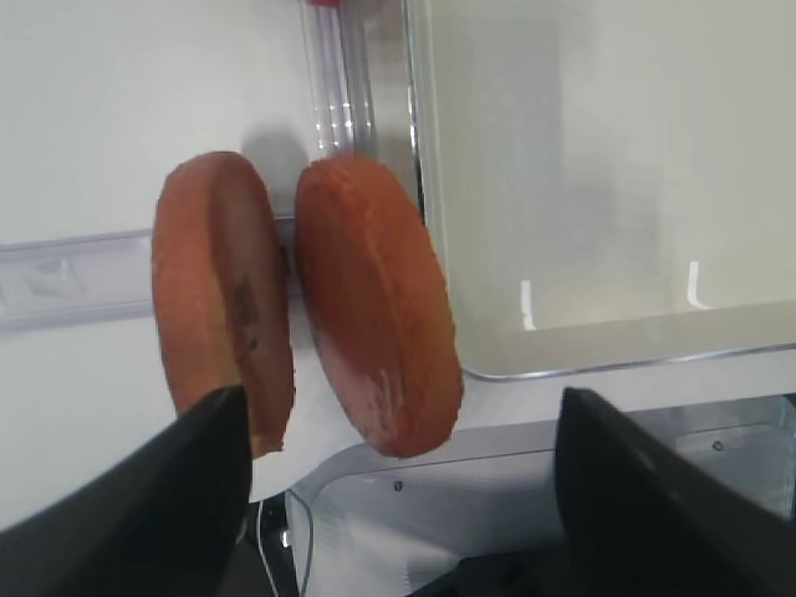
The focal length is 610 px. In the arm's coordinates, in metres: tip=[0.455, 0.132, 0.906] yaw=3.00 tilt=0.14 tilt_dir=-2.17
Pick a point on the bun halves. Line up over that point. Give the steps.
Bun halves: at (374, 306)
Spot straight below the gripper: (393, 346)
Gap right in the picture ≈ -0.004 m
Gap up in the picture ≈ 0.007 m
Picture right, in the arm's axes = (cos(yaw), sin(yaw)) = (cos(3.00), sin(3.00)) = (-0.990, 0.141)
Picture up, in the arm's axes = (-sin(yaw), cos(yaw)) = (-0.141, -0.990)
Move = gap right × picture right + gap up × picture up = -0.004 × (-0.990, 0.141) + 0.007 × (-0.141, -0.990) = (0.003, -0.007) m
New position = tip + move = (0.455, 0.132) + (0.003, -0.007) = (0.458, 0.125) m
Distance to move = √(0.003² + (-0.007)²) = 0.008 m
Lined up already (within 0.02 m)? 0.008 < 0.02, so yes
